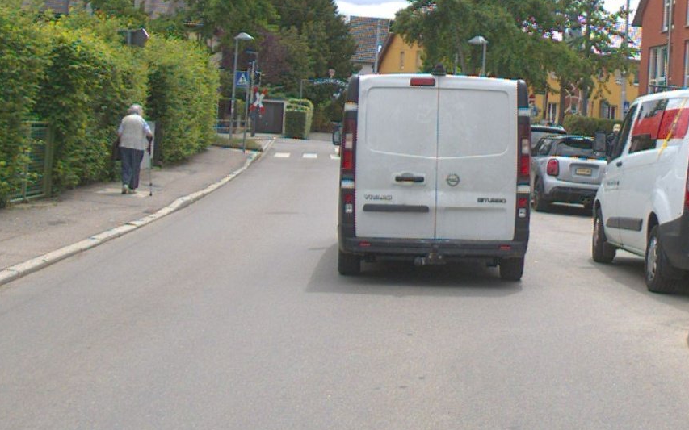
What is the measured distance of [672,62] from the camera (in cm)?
4681

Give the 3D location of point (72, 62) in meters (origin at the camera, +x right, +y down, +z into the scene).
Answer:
(-4.38, -2.36, 21.51)

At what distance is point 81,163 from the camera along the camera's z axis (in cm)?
2288

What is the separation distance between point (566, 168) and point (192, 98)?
15144 mm

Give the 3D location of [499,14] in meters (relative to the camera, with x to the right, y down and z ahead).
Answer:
(5.41, -6.65, 44.99)

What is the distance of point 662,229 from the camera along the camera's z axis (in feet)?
40.8

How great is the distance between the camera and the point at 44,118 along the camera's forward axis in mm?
21580

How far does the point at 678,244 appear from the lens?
39.1ft

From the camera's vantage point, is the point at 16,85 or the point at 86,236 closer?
the point at 86,236

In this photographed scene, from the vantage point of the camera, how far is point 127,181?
75.4 feet

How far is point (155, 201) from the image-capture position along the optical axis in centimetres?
2225

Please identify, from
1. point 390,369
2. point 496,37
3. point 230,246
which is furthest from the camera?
point 496,37

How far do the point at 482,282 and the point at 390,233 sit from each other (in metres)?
1.25

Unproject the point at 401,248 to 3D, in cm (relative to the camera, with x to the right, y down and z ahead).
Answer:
(51, 28, 1186)

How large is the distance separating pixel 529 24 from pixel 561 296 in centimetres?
4182

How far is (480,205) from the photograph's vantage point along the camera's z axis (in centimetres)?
1193

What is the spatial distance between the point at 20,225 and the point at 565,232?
25.6ft

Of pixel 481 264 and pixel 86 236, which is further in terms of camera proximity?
pixel 86 236

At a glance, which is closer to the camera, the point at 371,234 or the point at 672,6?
the point at 371,234

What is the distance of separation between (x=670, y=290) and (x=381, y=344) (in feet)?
15.4

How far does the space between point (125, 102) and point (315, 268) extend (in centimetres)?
1298

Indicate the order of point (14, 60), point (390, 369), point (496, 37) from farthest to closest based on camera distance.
1. point (496, 37)
2. point (14, 60)
3. point (390, 369)

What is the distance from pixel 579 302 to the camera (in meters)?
11.2
